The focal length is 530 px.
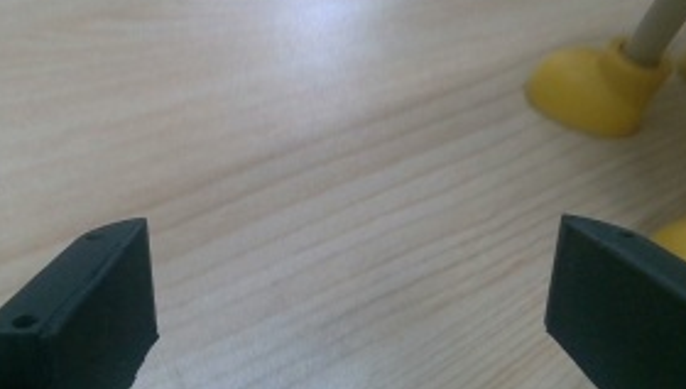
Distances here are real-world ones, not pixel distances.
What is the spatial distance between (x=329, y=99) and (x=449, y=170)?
0.179 ft

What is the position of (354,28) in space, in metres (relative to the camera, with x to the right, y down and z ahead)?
(0.004, -0.075, 0.242)

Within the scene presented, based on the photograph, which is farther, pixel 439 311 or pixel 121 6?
pixel 121 6

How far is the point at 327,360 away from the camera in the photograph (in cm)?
15.0

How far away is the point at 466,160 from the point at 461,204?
0.070 ft

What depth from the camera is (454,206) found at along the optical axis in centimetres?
19.0

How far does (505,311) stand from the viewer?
16.8 cm

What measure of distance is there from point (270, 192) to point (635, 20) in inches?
8.18

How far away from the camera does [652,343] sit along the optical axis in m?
0.08

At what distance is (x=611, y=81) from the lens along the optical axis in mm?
212

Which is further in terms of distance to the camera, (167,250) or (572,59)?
(572,59)

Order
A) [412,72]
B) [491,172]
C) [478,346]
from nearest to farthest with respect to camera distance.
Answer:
[478,346] → [491,172] → [412,72]

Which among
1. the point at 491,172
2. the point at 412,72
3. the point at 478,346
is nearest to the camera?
the point at 478,346

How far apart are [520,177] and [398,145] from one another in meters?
0.05

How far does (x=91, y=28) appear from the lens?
0.720 ft

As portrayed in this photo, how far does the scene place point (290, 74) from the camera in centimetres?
21.8

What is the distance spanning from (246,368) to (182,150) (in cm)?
8.3

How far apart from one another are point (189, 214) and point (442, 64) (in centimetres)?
12.8

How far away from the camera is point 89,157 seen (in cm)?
17.9

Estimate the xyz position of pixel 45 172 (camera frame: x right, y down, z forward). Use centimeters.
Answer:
(-10.2, -0.8, 17.3)

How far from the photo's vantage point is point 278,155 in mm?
192

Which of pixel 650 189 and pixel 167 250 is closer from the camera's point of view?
pixel 167 250

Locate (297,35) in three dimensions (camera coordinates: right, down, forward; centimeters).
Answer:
(-2.0, -6.9, 23.4)
